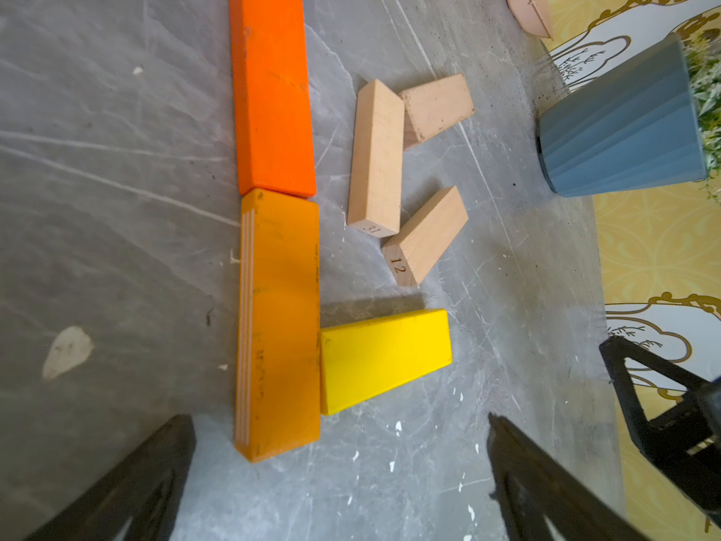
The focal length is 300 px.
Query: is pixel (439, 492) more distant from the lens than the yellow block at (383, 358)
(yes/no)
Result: Yes.
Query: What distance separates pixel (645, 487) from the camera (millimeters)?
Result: 502mm.
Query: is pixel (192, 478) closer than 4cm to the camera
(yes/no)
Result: No.
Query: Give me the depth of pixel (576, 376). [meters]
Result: 0.383m.
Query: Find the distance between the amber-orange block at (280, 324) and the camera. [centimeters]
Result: 10.8cm.
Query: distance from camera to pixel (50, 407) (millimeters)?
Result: 73mm.
